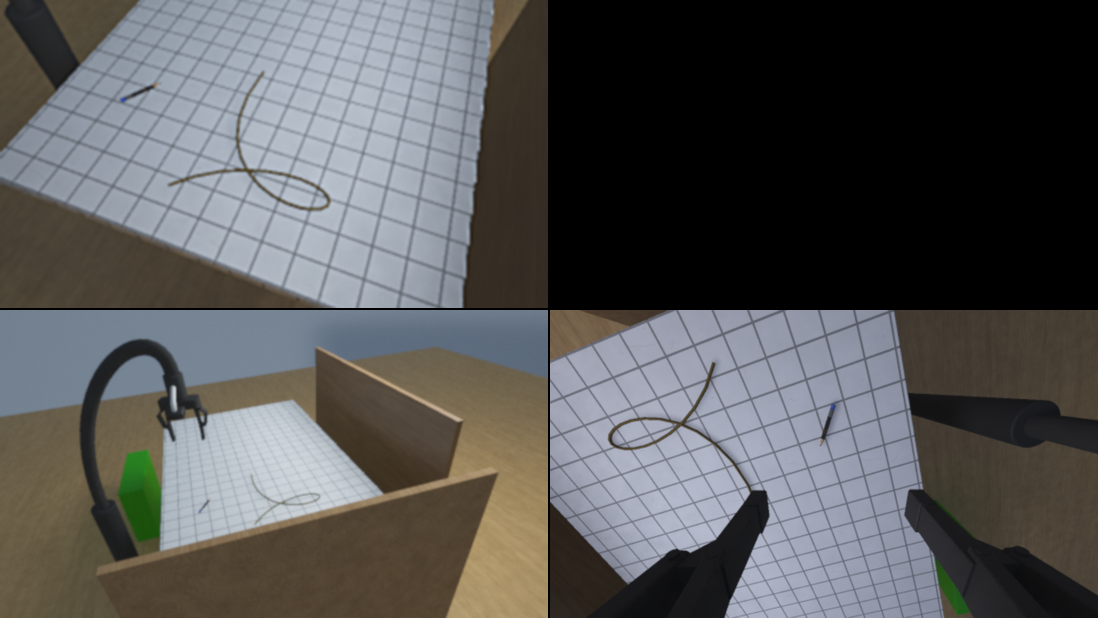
The distance from the point at 1087,453 to the pencil near 828,423 is 81in.
The distance from the camera to the point at 648,487 comes out to 17in.
The pencil near 828,423 has a depth from the camera of 15in.
Between the point at 632,377 and the point at 1087,453, the one closer to the camera is the point at 632,377.
For the point at 1058,387 versus the point at 709,354, closer to the camera is the point at 709,354.
From the lens, the point at 1037,455 is about 54in away.
Seen from the camera, the point at 730,456 lies at a depth of 16in.
